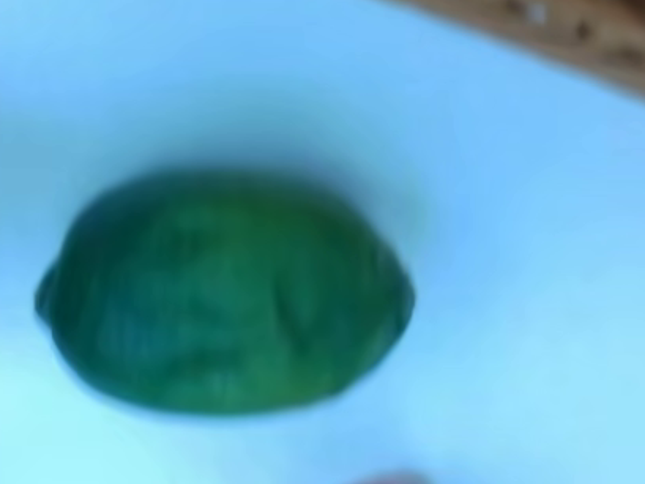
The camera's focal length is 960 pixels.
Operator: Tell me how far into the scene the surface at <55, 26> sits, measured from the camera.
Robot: Roughly 24.3 cm.
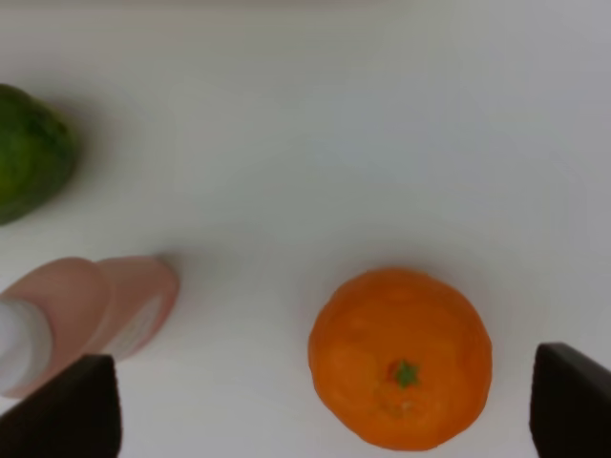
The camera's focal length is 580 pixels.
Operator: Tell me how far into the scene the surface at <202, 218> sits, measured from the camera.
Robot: Roughly 28.0 cm.
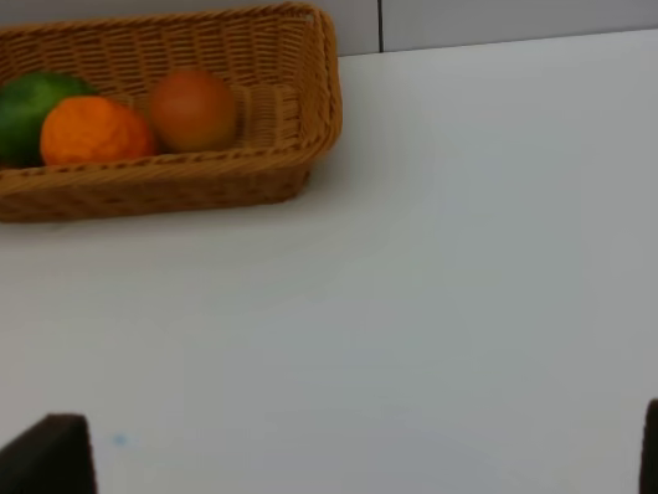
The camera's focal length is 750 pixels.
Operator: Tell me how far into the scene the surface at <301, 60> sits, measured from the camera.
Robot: Roughly 60.2 cm.
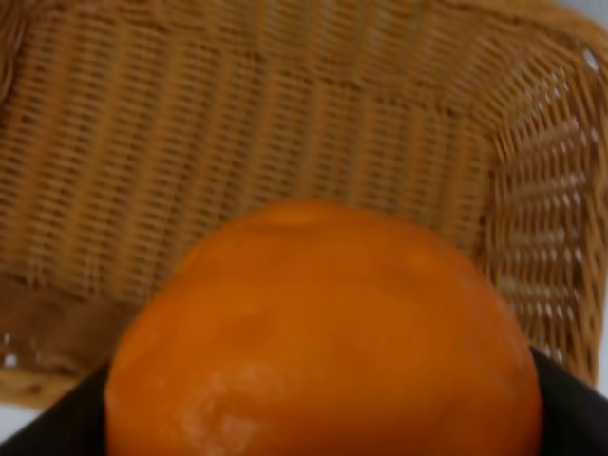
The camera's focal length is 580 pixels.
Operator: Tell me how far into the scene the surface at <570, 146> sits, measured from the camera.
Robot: Roughly 25.6 cm.
